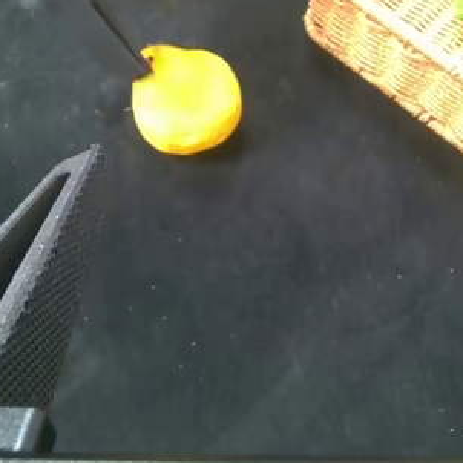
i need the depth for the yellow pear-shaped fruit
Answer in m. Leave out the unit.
0.321

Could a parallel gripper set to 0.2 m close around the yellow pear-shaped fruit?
Yes.

